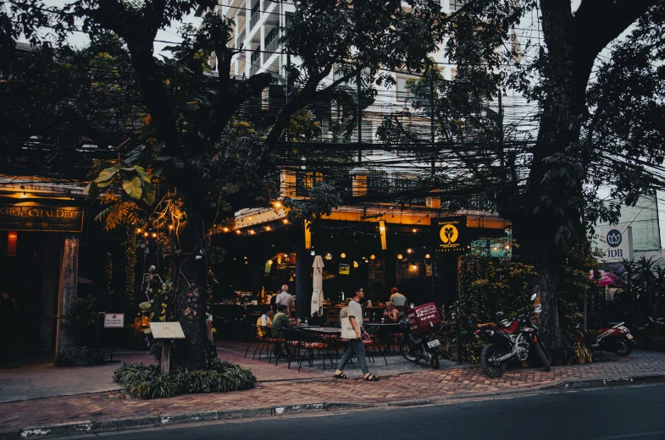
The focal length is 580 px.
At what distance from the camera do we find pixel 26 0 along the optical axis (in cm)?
995

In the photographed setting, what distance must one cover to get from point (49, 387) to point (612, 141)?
13501 mm

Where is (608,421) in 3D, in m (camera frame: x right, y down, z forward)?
(3.64, 2.66, 7.70)

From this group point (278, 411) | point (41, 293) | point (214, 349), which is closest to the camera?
point (278, 411)

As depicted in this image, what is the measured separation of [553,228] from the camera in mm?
13914

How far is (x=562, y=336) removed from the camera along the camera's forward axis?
14.2 m

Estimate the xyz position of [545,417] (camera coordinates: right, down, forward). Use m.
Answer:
(2.95, 2.74, 8.09)

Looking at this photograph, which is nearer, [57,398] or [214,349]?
[57,398]

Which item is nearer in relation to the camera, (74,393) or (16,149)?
(74,393)

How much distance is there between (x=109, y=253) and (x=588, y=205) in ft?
52.4

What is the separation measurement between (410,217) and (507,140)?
6296 mm

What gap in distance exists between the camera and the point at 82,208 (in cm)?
1393

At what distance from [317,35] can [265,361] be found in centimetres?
837

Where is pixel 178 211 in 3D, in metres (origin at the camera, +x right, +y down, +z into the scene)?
(-2.84, -0.16, 10.77)

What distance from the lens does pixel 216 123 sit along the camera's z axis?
11.0 m

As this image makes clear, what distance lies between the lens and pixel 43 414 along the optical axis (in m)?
8.55

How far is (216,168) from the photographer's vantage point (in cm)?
973

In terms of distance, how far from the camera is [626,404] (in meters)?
8.96

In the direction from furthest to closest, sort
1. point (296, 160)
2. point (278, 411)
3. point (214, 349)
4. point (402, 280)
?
point (402, 280)
point (296, 160)
point (214, 349)
point (278, 411)

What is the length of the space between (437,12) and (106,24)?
21.8 feet

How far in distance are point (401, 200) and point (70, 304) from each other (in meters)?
9.94

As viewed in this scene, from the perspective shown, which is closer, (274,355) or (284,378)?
(284,378)

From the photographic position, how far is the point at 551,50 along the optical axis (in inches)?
533
